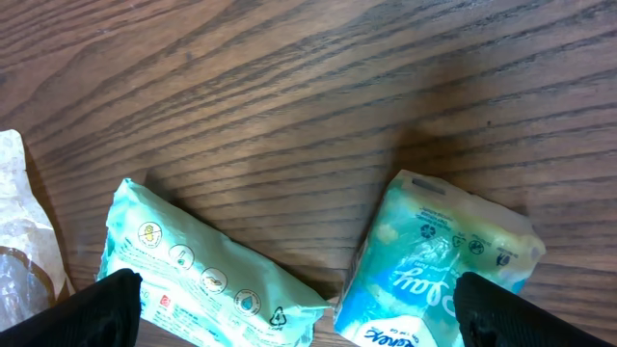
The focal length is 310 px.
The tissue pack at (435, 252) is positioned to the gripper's right.
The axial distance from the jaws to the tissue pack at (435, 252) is 0.5 inches.
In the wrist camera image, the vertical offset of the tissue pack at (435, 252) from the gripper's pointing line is 0.1 inches up.
